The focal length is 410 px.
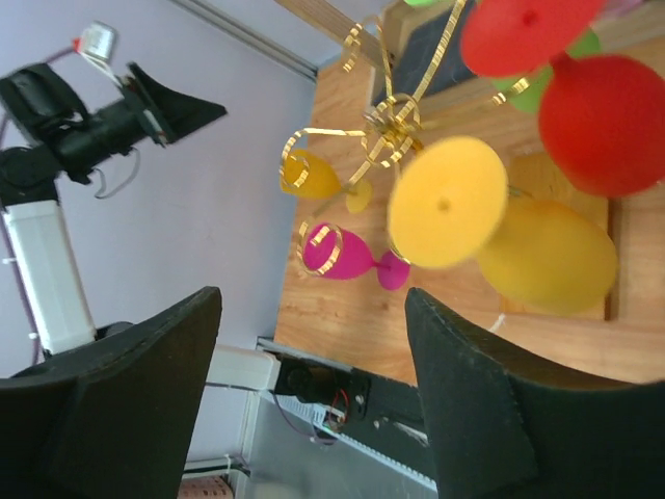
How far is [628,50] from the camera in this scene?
486 millimetres

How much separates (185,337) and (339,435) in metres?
0.685

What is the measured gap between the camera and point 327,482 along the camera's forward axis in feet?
2.370

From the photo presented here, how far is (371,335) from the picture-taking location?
719mm

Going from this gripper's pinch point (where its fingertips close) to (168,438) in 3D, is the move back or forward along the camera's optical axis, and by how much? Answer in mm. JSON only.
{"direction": "back", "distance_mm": 45}

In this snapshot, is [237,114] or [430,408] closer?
[430,408]

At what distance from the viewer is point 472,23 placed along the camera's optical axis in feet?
0.783

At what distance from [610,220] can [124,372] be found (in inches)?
20.39

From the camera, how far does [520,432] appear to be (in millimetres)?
64

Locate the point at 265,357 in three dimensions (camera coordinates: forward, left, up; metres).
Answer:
(0.650, 0.103, -0.177)

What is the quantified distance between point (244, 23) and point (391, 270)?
71.1 cm

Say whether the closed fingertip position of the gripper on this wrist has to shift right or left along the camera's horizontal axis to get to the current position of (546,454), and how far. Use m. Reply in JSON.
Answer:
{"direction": "right", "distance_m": 0.039}

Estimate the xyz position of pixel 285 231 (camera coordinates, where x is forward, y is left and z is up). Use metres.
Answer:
(1.072, 0.117, 0.041)

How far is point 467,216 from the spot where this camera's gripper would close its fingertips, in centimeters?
10.5

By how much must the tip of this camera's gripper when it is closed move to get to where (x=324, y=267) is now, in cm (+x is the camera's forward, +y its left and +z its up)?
(44.0, 0.1, -1.1)

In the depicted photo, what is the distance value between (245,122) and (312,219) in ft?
1.085

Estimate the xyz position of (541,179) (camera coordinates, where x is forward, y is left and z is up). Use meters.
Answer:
(0.515, -0.272, 0.086)

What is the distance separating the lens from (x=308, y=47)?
1.024 metres

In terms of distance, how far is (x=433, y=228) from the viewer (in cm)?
22.4

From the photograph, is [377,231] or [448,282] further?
[377,231]

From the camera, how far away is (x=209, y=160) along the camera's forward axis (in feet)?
3.098

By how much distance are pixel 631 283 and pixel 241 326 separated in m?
0.790

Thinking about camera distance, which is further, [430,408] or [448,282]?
[448,282]

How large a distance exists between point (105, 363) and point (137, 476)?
28 millimetres

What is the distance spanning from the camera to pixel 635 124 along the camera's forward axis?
0.251 metres

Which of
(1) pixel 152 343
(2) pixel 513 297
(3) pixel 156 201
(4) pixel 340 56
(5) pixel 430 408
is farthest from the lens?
(4) pixel 340 56

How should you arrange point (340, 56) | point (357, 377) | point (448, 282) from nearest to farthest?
point (448, 282) → point (357, 377) → point (340, 56)
